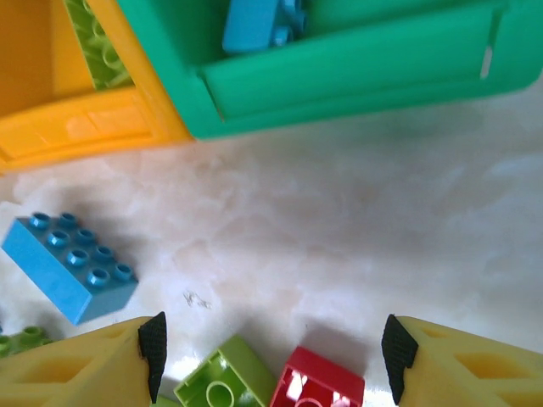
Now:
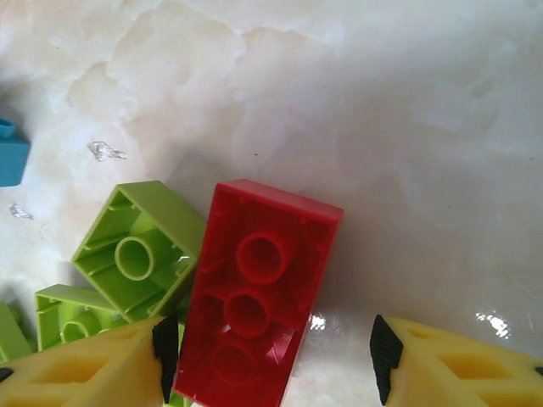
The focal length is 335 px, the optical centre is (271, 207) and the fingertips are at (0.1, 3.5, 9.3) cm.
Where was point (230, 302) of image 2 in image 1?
out of view
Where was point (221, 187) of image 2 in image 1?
[289, 365]
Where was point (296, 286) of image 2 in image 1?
out of view
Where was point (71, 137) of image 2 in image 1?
[171, 284]
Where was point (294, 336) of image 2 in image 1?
out of view
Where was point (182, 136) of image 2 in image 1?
[255, 302]
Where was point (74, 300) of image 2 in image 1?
out of view
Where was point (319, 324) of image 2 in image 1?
out of view
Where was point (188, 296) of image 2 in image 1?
out of view
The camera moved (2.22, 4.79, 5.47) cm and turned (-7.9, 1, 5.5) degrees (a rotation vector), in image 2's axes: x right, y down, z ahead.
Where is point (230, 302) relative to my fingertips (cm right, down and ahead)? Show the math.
In image 1: out of view, so can't triangulate
Estimated depth ≈ 8.9 cm
Right of the camera = (x - centre x) × depth / focal length = (230 - 271) × 8.9 / 335 = -1.1 cm
Down from the camera = (y - centre y) × depth / focal length = (302 - 207) × 8.9 / 335 = 2.5 cm
Offset = (right, down, depth) - fingertips = (-1.1, 2.5, 8.9) - (0.1, 3.5, 9.3) = (-1.2, -1.0, -0.4) cm
Between the fingers? maybe
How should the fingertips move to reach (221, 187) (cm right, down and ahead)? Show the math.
In image 1: (289, 365)
Lens distortion: small
With the camera's turn undone = (289, 365) rotated by (7.9, -1, -5.5) degrees = (294, 310)
Parallax in y = 310 - 187 = 123 px
Pixels from centre = 310 - 207 = 103 px
Depth = (focal length × move down - pixels from centre × move ahead) / parallax = (335 × 4.79 - 103 × 5.47) / 123 = (1604.65 - 563.41) / 123 = 1041.24 / 123 = 8.5 cm
Right of the camera = (x - centre x) × depth / focal length = (221 - 271) × 8.5 / 335 = -1.3 cm
Down from the camera = (y - centre y) × depth / focal length = (187 - 207) × 8.5 / 335 = -0.5 cm
Offset = (right, down, depth) - fingertips = (-1.3, -0.5, 8.5) - (0.1, 3.5, 9.3) = (-1.4, -4.0, -0.8) cm
Between the fingers? no
